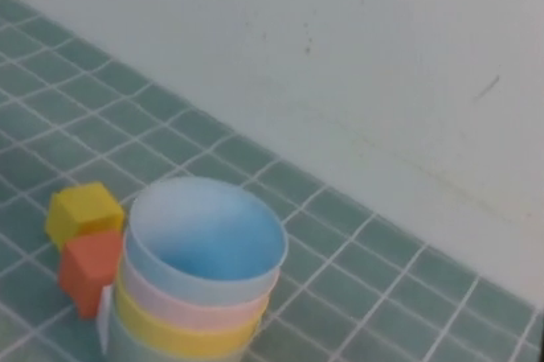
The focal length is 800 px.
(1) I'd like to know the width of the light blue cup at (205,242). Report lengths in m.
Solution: 0.073
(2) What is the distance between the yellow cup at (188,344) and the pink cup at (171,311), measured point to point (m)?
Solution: 0.023
